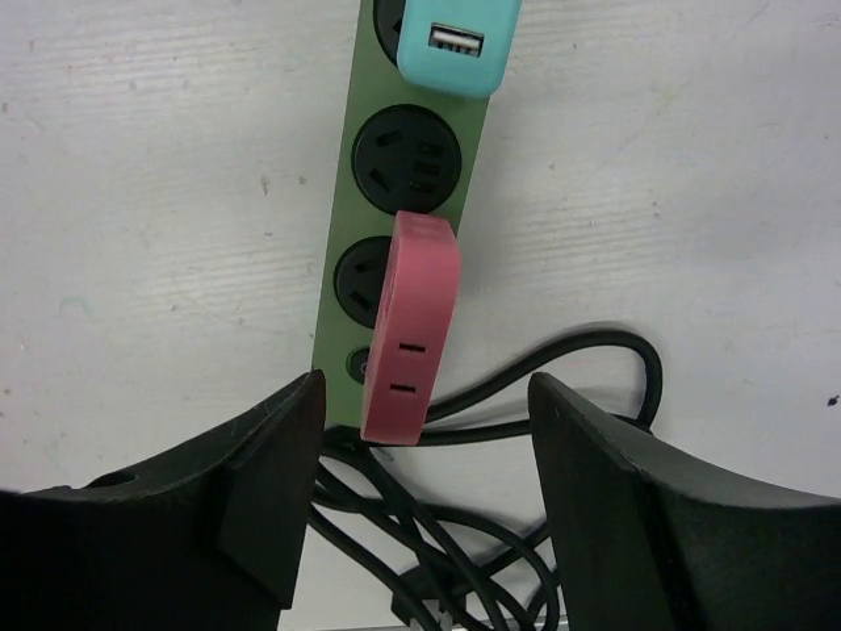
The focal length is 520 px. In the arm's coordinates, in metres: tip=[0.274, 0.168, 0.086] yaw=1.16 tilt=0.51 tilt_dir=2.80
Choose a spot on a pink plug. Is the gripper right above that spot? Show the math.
Pink plug: pixel (410, 329)
Spot straight below the gripper: (426, 385)
Gap right in the image ≈ -0.004 m
Gap up in the image ≈ 0.018 m
Image right, in the arm's axes = (cos(yaw), sin(yaw)) = (cos(1.16), sin(1.16)) = (0.399, 0.917)
Image up, in the arm's axes = (-sin(yaw), cos(yaw)) = (-0.917, 0.399)
Move = gap right · image right + gap up · image up = -0.004 · (0.399, 0.917) + 0.018 · (-0.917, 0.399) = (-0.018, 0.004) m
New position = tip + move = (0.274, 0.168) + (-0.018, 0.004) = (0.256, 0.172) m
Distance to move = √((-0.018)² + 0.004²) = 0.018 m
Lined up (within 0.02 m)? 0.018 < 0.02, so yes
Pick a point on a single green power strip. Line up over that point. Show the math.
Single green power strip: pixel (344, 224)
Spot straight below the gripper: (426, 385)
Gap right in the image ≈ -0.031 m
Gap up in the image ≈ 0.038 m
Image right, in the arm's axes = (cos(yaw), sin(yaw)) = (cos(1.16), sin(1.16)) = (0.399, 0.917)
Image up, in the arm's axes = (-sin(yaw), cos(yaw)) = (-0.917, 0.399)
Move = gap right · image right + gap up · image up = -0.031 · (0.399, 0.917) + 0.038 · (-0.917, 0.399) = (-0.047, -0.013) m
New position = tip + move = (0.274, 0.168) + (-0.047, -0.013) = (0.227, 0.155) m
Distance to move = √((-0.047)² + (-0.013)²) = 0.049 m
Lined up before the move (within 0.02 m)? 0.049 ≥ 0.02, so no
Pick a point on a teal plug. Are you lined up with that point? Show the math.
Teal plug: pixel (454, 46)
Spot straight below the gripper: (426, 385)
Gap right in the image ≈ 0.006 m
Gap up in the image ≈ 0.088 m
Image right, in the arm's axes = (cos(yaw), sin(yaw)) = (cos(1.16), sin(1.16)) = (0.399, 0.917)
Image up, in the arm's axes = (-sin(yaw), cos(yaw)) = (-0.917, 0.399)
Move = gap right · image right + gap up · image up = 0.006 · (0.399, 0.917) + 0.088 · (-0.917, 0.399) = (-0.078, 0.041) m
New position = tip + move = (0.274, 0.168) + (-0.078, 0.041) = (0.196, 0.209) m
Distance to move = √((-0.078)² + 0.041²) = 0.088 m
Lined up (within 0.02 m)? 0.088 ≥ 0.02, so no
